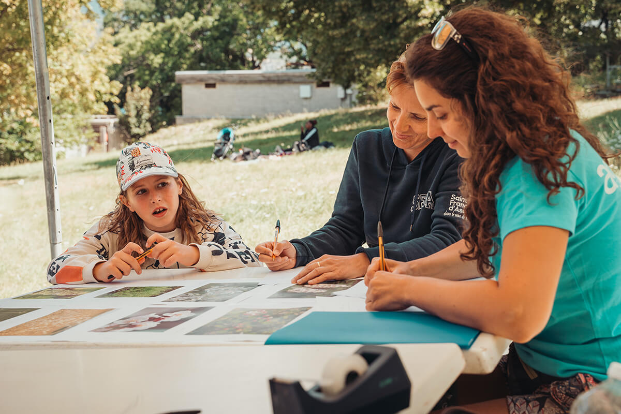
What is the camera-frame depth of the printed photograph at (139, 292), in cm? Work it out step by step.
Edge pixels: (96, 296), (182, 286)
Physical size across the view ≈ 27.5 cm
Apparent size = √((182 - 96)² + (296 - 286)²) = 87 px
Focal length ≈ 600 px
Distance from the camera = focal length × physical size / apparent size = 600 × 27.5 / 87 = 189.7 cm
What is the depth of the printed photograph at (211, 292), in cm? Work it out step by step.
Edge pixels: (164, 301), (259, 285)
Physical size across the view ≈ 28.9 cm
Apparent size = √((259 - 164)² + (301 - 285)²) = 96 px
Distance from the camera = focal length × physical size / apparent size = 600 × 28.9 / 96 = 180.6 cm
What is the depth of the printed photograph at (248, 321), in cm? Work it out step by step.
Edge pixels: (187, 333), (310, 307)
Physical size across the view ≈ 29.0 cm
Apparent size = √((310 - 187)² + (333 - 307)²) = 126 px
Distance from the camera = focal length × physical size / apparent size = 600 × 29.0 / 126 = 138.1 cm
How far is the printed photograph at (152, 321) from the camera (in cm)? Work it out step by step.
Edge pixels: (92, 330), (212, 307)
Physical size across the view ≈ 30.5 cm
Apparent size = √((212 - 92)² + (330 - 307)²) = 122 px
Distance from the camera = focal length × physical size / apparent size = 600 × 30.5 / 122 = 150.0 cm
